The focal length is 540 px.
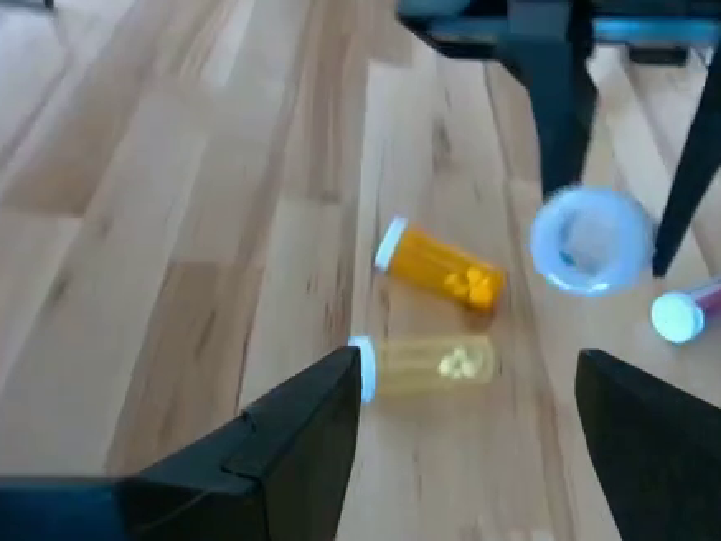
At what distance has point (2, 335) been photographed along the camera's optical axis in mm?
236

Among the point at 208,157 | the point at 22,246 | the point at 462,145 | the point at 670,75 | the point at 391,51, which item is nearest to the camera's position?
the point at 22,246

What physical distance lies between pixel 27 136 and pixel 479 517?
0.963 feet

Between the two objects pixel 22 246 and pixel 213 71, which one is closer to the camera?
pixel 22 246

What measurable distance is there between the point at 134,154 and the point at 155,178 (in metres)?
0.02

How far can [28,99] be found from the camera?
1.048 ft

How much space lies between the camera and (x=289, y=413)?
77 millimetres

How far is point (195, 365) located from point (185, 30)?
25.2 cm

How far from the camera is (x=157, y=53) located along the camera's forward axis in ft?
1.18

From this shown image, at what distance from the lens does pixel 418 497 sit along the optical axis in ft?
0.69

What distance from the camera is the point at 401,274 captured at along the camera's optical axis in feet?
0.90

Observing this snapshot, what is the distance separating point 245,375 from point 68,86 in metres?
0.21

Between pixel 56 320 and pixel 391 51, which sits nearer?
pixel 56 320

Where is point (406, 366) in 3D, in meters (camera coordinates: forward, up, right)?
(0.236, -0.043, 0.021)

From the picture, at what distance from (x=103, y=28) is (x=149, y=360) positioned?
0.807 ft

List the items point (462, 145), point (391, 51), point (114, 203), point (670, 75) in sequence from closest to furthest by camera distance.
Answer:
point (114, 203), point (462, 145), point (391, 51), point (670, 75)

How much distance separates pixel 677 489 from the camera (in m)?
0.07

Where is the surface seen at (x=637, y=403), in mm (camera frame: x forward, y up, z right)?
(76, -20, 42)

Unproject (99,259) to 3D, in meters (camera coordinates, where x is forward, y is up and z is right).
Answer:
(0.263, 0.005, -0.118)

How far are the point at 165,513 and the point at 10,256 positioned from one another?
25.9 centimetres

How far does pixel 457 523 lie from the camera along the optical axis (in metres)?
0.21

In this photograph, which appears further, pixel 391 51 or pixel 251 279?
pixel 391 51

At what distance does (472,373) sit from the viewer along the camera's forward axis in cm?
24.3
